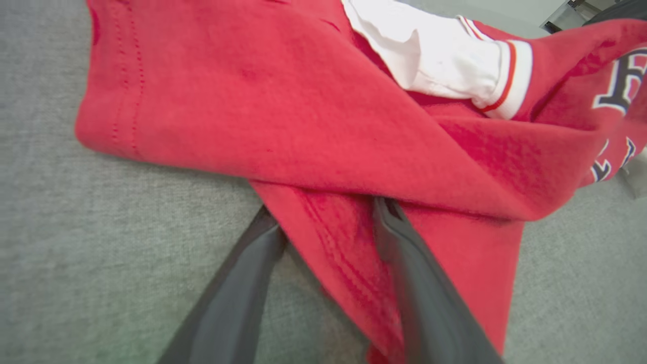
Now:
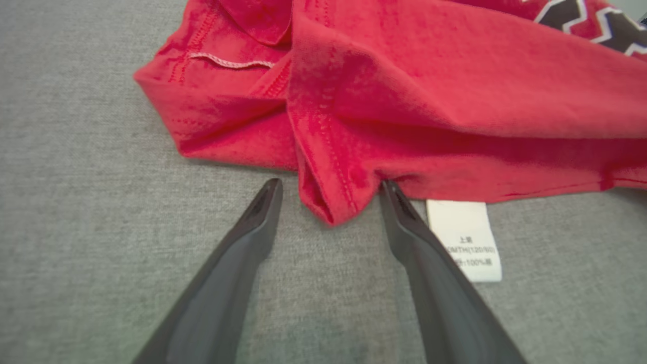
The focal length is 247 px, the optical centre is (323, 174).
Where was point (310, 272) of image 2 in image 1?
[171, 279]
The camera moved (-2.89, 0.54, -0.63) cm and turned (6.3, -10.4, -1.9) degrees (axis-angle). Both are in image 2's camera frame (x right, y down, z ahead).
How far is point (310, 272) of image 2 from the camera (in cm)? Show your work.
Same point in image 1: (171, 279)
Lens distortion: small
Corrected for the turn = (171, 279) rotated by (-6.3, 10.4, 1.9) degrees = (218, 297)
Shift in x = 218 - 310 = -92 px
Pixels from centre = 218 - 323 = -105 px
Depth = (focal length · move right - pixels from centre · move ahead) / shift = (247 · (-2.89) - (-105) · (-0.63)) / (-92) = (-713.83 - 66.15) / (-92) = -779.98 / (-92) = 8.5 cm
